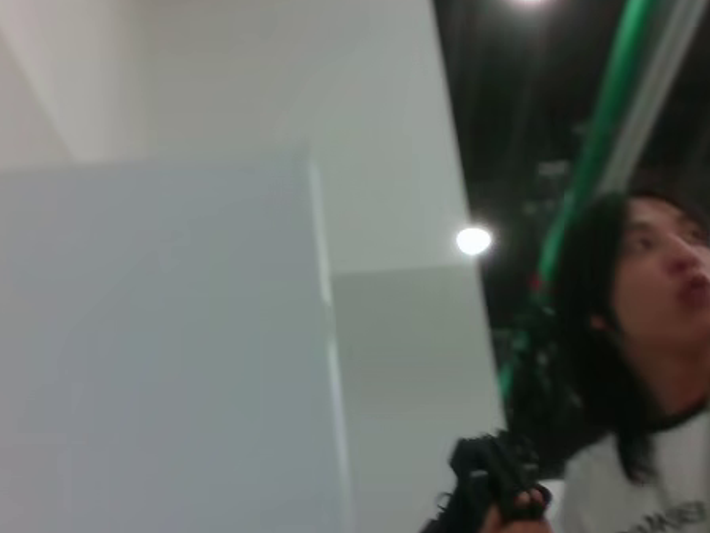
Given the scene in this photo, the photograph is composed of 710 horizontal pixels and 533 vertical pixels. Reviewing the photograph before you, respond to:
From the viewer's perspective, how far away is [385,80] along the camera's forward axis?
2.321 m

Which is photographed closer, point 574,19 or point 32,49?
point 32,49

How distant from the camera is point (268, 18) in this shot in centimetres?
240.8

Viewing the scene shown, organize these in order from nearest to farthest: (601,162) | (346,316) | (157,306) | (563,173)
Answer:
(157,306), (346,316), (601,162), (563,173)

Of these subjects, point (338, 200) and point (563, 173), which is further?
point (563, 173)

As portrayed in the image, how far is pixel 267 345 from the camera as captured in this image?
92.2 cm

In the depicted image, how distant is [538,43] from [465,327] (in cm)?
215.8

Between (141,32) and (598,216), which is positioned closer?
(598,216)

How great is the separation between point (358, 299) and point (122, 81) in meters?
0.672

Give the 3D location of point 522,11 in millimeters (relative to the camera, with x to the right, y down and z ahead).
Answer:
(631, -960, 3715)

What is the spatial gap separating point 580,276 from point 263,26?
1484 millimetres

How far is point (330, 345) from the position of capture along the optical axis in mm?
927

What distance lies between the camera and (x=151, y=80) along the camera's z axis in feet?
7.604

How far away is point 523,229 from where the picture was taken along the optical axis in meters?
5.095

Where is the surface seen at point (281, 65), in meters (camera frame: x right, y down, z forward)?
(-0.177, -0.481, 2.344)

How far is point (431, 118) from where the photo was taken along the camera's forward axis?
2268 mm

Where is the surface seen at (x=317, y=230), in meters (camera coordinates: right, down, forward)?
(-0.038, -0.036, 0.978)

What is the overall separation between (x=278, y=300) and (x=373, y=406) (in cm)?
104.4

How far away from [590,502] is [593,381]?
0.455 ft

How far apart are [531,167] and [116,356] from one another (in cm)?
396.0

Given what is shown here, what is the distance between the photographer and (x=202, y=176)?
3.294 ft

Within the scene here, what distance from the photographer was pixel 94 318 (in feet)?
3.084

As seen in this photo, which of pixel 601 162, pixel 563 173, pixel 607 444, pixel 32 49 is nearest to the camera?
pixel 607 444
